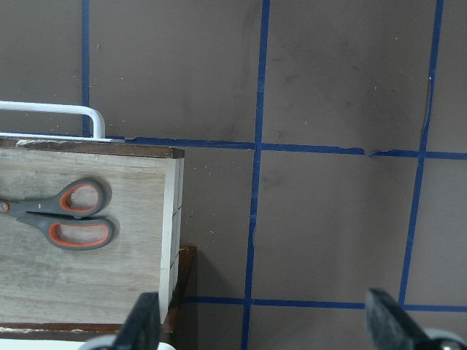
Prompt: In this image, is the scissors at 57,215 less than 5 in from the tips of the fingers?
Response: no

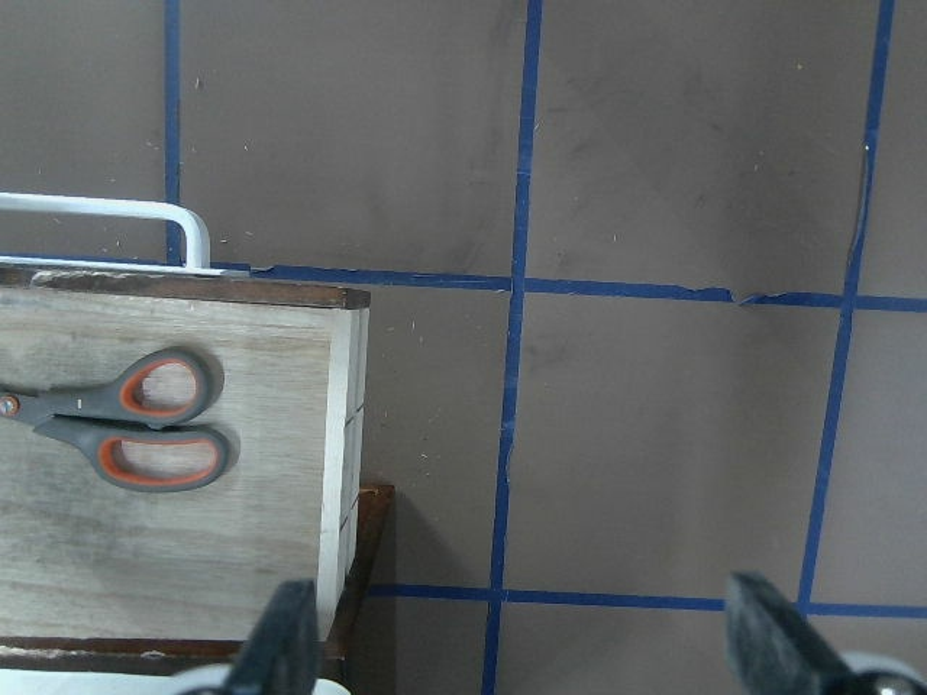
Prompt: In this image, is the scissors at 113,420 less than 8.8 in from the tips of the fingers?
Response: no

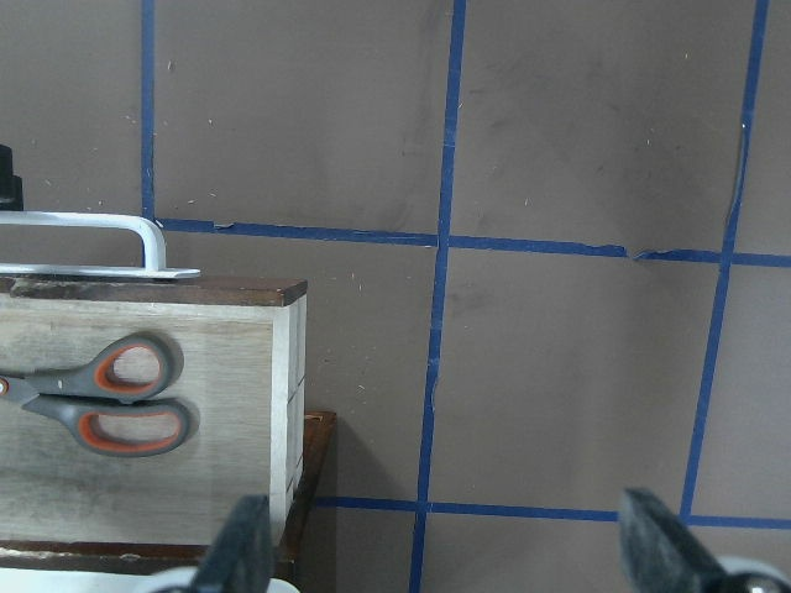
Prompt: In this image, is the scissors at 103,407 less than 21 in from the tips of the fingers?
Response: yes

